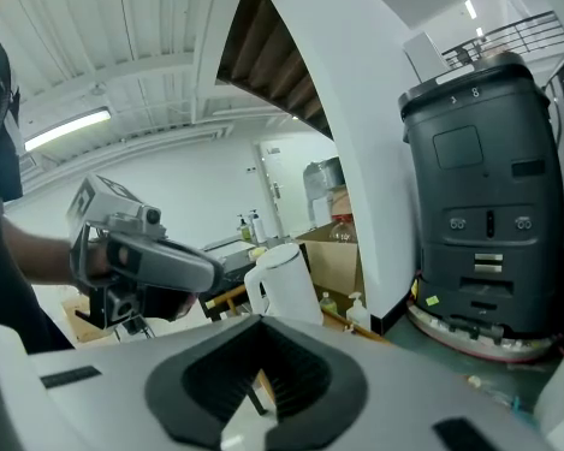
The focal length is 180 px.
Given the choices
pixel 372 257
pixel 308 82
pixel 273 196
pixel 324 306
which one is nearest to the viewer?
pixel 372 257

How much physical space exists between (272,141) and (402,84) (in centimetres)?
297.2

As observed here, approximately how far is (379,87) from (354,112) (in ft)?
1.161

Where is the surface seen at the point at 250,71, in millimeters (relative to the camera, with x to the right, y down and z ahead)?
(-339, -1852, 1793)

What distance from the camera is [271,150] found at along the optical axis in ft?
11.770

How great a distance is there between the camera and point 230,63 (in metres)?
1.629

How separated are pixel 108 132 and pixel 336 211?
11.097ft

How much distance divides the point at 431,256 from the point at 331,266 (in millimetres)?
486

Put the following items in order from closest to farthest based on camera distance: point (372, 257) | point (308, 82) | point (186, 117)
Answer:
point (372, 257)
point (308, 82)
point (186, 117)

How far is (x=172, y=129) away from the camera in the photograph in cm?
258.3

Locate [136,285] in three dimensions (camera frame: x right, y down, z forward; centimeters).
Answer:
(-15.1, 6.3, 15.1)

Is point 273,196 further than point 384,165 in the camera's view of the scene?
Yes

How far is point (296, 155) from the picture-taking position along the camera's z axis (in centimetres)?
379.1

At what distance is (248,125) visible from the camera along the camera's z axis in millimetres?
3379

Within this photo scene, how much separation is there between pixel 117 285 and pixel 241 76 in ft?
8.394

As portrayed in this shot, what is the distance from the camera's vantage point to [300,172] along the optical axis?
3.797m

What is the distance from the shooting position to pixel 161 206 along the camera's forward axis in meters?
2.709

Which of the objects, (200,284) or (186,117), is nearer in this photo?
(200,284)

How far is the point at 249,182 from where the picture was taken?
3379mm

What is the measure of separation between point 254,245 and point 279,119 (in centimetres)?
327.5

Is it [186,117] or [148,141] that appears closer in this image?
[148,141]

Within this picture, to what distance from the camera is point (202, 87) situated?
1750 millimetres

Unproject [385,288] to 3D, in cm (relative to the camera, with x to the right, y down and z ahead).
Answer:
(48.6, 28.7, 77.1)
